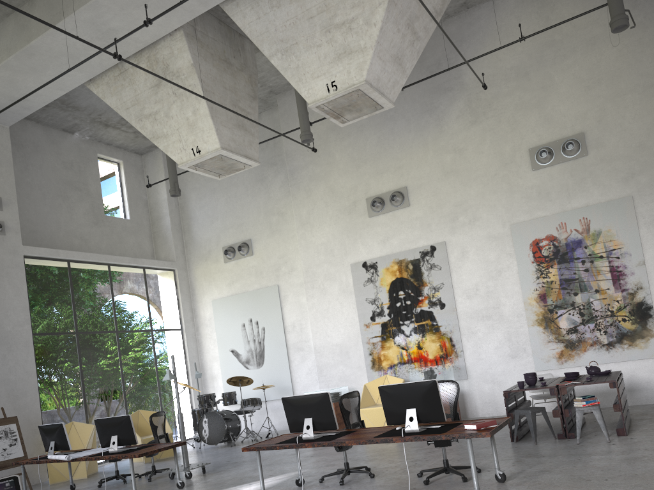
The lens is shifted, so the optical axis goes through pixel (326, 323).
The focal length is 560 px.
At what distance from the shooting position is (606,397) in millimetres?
10660

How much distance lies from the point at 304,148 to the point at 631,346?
28.2 feet

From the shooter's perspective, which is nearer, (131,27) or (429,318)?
(131,27)

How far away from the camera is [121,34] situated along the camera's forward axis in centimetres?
982

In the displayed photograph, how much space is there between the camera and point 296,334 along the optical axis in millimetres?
14708

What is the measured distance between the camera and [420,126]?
40.8ft

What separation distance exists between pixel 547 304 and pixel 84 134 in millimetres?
12408

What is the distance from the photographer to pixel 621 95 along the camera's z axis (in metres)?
10.5

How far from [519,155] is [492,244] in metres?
1.85

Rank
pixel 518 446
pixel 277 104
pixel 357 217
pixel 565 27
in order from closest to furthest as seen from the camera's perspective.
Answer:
pixel 518 446 → pixel 565 27 → pixel 357 217 → pixel 277 104

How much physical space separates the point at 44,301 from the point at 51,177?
18.1m

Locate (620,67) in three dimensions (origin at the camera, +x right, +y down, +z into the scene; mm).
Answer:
(5473, -4772, 10461)

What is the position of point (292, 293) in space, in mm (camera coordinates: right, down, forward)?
(-916, -784, 14756)

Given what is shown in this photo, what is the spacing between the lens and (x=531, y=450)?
779cm

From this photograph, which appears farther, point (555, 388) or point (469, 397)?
point (469, 397)

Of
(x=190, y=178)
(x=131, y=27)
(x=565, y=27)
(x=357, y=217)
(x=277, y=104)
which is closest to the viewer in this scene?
(x=131, y=27)

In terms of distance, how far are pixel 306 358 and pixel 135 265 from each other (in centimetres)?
521

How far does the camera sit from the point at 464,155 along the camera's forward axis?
39.2ft

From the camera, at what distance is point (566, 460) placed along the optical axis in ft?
22.6

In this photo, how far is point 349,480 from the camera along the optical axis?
7.59m

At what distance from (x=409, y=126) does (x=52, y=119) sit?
8.77 metres

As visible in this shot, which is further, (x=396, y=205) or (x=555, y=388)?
(x=396, y=205)

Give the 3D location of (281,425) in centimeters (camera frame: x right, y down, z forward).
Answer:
(-122, 274, 1498)
